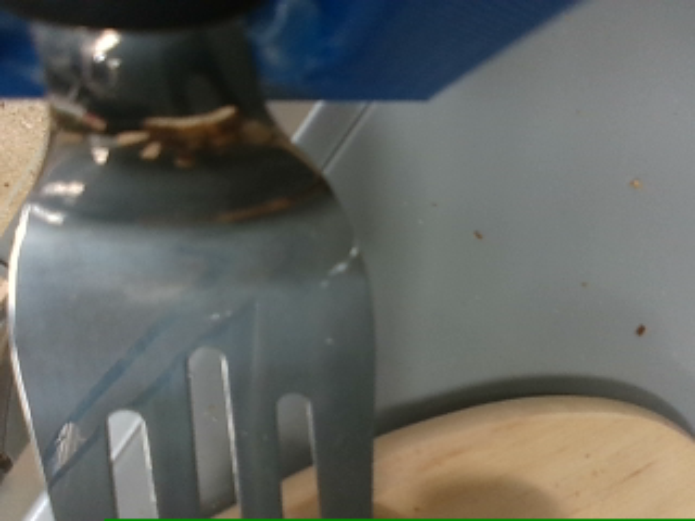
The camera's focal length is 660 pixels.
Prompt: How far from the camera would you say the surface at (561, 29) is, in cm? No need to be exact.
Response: 14 centimeters or so.

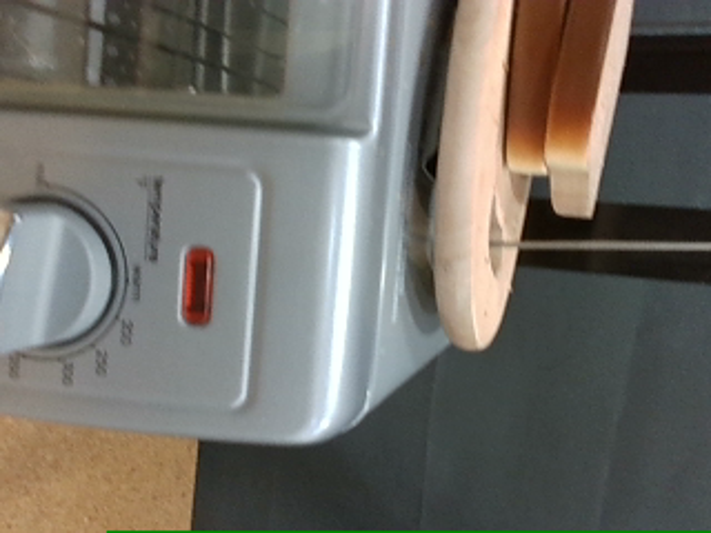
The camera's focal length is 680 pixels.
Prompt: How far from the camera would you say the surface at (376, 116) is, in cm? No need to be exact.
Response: 16 centimeters or so.

